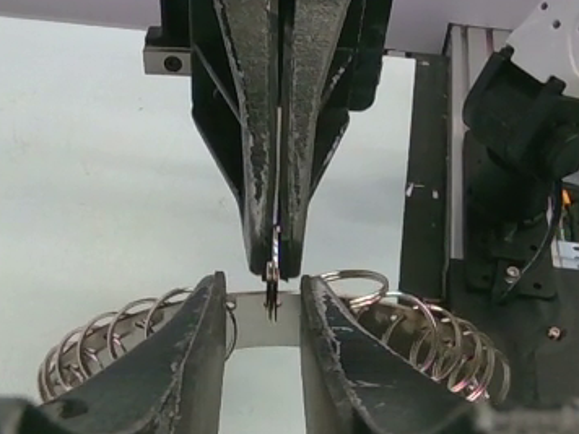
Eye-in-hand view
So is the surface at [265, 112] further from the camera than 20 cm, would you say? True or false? false
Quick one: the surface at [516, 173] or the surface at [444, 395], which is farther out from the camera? the surface at [516, 173]
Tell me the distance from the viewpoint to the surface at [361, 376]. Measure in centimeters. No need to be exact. 9 cm
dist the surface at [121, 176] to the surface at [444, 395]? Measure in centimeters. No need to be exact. 55 cm
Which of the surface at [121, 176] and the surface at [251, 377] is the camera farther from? the surface at [121, 176]
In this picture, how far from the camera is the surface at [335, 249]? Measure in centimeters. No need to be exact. 55 cm
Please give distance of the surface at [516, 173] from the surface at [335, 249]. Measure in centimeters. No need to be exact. 16 cm
